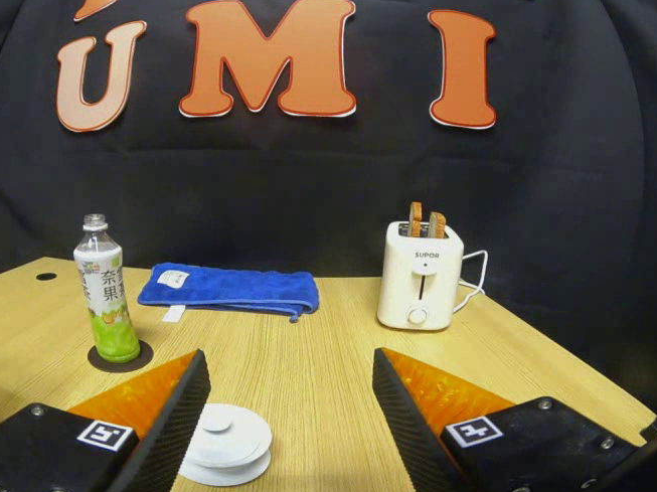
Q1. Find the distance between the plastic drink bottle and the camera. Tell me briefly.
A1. Looks like 30.2 cm.

